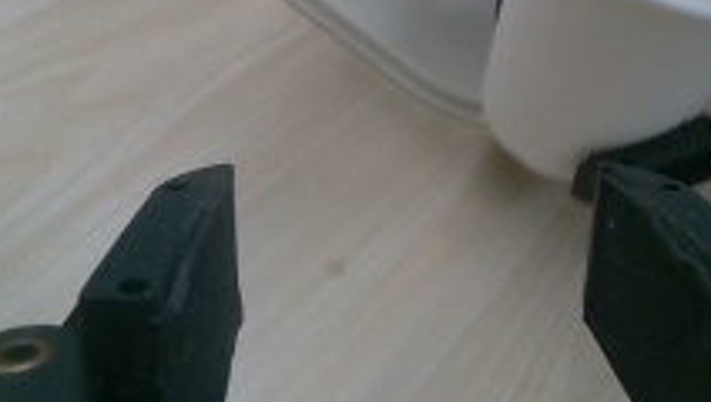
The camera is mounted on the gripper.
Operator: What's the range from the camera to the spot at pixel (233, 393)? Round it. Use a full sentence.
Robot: From where the picture was taken, the spot at pixel (233, 393) is about 20 centimetres away.
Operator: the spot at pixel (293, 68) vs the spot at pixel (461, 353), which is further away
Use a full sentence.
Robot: Between the spot at pixel (293, 68) and the spot at pixel (461, 353), the greater distance from the camera belongs to the spot at pixel (293, 68).
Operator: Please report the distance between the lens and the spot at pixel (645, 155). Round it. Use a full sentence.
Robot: Seen from the camera, the spot at pixel (645, 155) lies at a depth of 21 centimetres.
